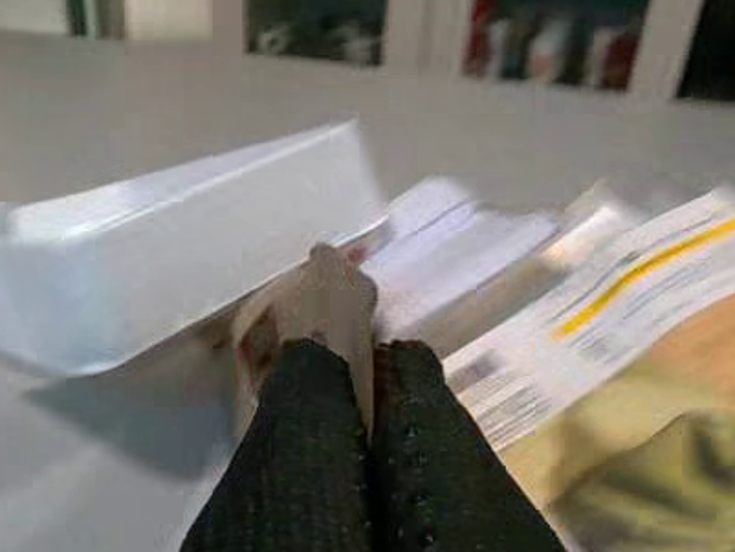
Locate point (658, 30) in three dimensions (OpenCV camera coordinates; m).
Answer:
(0.379, -0.321, 1.030)

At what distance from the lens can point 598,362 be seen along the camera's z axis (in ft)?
0.57

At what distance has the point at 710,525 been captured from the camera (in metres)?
0.14

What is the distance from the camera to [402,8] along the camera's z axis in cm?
111.1

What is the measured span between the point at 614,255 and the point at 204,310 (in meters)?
0.11

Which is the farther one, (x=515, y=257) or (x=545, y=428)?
(x=515, y=257)

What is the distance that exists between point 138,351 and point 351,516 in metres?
0.12

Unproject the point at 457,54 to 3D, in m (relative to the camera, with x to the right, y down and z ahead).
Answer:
(0.128, -0.323, 1.118)

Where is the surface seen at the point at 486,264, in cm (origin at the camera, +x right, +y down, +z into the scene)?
(3.2, -0.3, 20.8)

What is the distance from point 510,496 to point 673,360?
0.11 m

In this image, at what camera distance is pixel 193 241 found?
0.19 m

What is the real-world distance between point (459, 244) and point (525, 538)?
6.31 inches

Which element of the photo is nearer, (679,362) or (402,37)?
(679,362)

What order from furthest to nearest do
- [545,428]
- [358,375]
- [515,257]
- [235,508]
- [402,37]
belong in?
[402,37] > [515,257] > [545,428] > [358,375] > [235,508]

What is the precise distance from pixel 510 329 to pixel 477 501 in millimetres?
126

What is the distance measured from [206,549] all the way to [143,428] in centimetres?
15.0

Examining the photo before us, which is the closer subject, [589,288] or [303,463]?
[303,463]

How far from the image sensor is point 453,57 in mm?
1119

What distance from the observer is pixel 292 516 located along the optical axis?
61 millimetres

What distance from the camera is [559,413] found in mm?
167

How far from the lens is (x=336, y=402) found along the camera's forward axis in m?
0.08

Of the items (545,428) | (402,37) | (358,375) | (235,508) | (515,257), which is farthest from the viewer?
(402,37)

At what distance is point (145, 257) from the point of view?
7.04 inches
